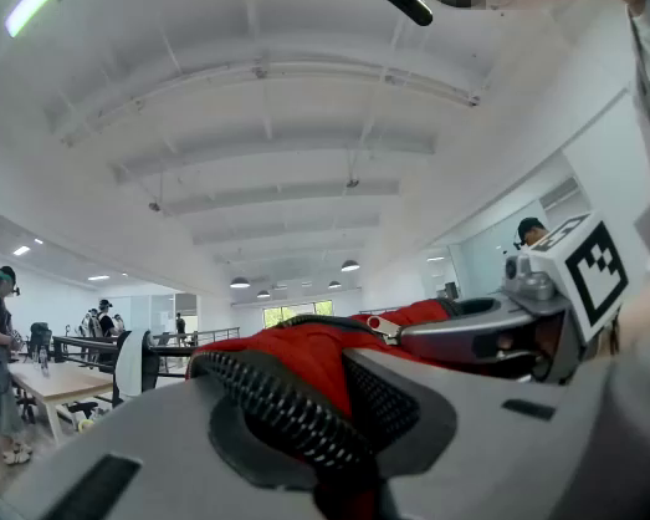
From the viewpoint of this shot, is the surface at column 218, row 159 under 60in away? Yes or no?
No
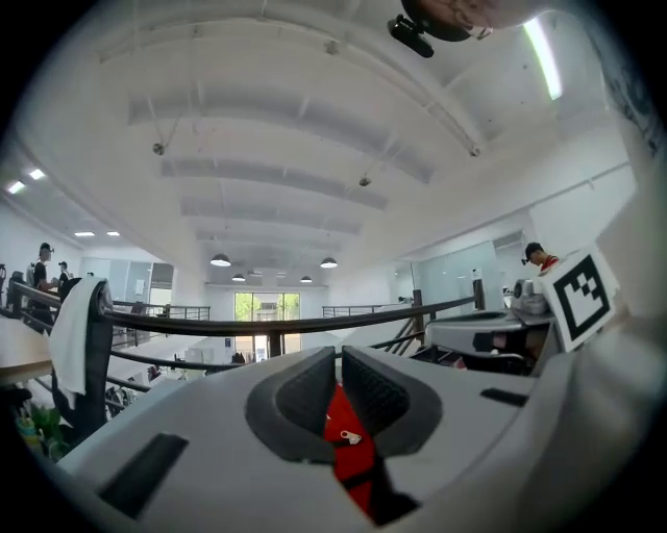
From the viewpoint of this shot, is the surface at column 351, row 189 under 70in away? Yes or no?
No
